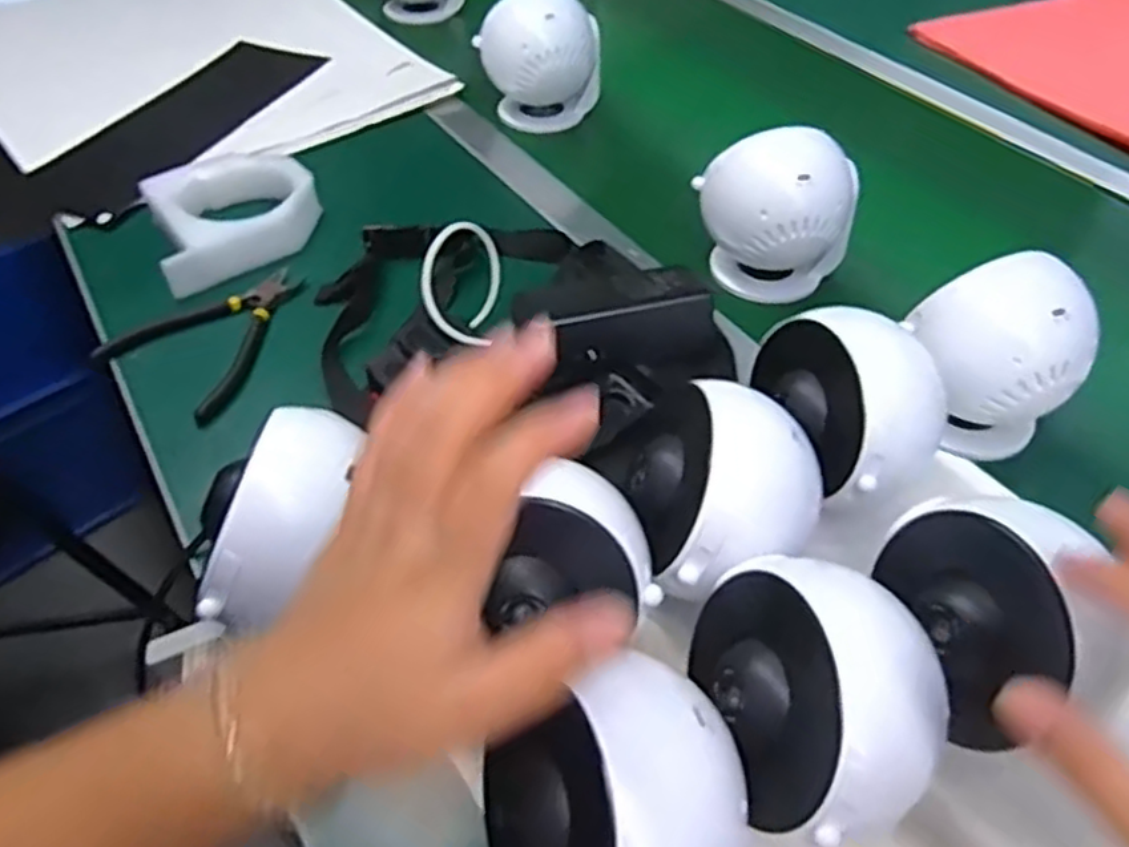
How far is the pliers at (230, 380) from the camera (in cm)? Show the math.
Edge pixels: (286, 272), (194, 421)
True size across the view ≈ 12.6 cm
Size in the image = √((286 − 194)² + (421 − 272)²) = 175 px
Focal length ≈ 870 px
Depth = focal length × true size ÷ size in the image = 870 × 12.6 ÷ 175 = 62.6 cm
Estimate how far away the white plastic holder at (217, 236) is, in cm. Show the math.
Edge pixels: (161, 261), (322, 211)
True size across the view ≈ 13.8 cm
Size in the image = √((322 − 161)² + (261 − 211)²) = 169 px
Depth = focal length × true size ÷ size in the image = 870 × 13.8 ÷ 169 = 71.0 cm
